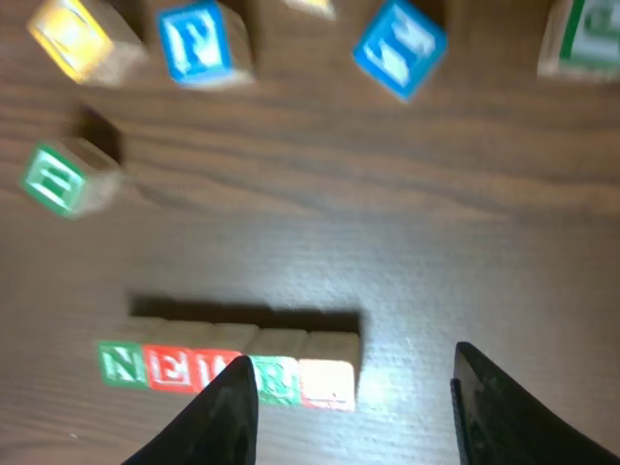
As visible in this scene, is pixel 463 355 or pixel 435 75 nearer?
pixel 463 355

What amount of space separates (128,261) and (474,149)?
213 mm

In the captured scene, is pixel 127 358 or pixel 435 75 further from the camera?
pixel 127 358

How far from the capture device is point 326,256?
9.34 inches

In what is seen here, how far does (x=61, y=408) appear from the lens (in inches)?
12.42

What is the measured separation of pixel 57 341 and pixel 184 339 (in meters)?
0.112

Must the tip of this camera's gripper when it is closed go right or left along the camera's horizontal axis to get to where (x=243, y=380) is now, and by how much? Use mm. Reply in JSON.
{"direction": "left", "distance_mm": 20}

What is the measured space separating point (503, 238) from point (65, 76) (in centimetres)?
25.7

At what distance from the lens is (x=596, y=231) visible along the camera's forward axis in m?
0.200

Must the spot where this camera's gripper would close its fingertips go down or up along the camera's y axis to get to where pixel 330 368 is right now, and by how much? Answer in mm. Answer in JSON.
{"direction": "down", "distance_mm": 38}

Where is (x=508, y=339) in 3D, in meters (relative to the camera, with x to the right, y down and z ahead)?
(0.111, 0.059, 0.225)

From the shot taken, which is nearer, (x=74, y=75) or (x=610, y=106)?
(x=610, y=106)

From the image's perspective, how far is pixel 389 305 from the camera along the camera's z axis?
0.236 m

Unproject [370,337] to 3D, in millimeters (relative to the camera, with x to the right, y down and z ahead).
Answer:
(36, 62, 244)

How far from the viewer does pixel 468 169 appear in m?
0.207

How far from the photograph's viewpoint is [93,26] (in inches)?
7.92

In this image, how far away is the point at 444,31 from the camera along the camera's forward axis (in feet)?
0.633

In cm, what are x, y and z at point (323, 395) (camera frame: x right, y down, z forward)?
(0.8, 8.8, 22.6)

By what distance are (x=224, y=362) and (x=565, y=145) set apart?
21.0cm

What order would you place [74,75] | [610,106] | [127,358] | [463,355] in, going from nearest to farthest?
[463,355] → [610,106] → [74,75] → [127,358]

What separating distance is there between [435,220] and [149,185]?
0.539 ft

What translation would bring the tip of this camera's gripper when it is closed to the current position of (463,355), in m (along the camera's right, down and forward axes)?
(0.024, -0.009, -0.010)

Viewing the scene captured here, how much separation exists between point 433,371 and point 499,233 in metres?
0.090

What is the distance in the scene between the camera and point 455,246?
21.9cm

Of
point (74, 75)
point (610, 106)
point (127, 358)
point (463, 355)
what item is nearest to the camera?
point (463, 355)

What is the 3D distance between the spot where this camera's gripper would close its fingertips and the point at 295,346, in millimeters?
145

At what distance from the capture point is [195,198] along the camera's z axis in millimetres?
246
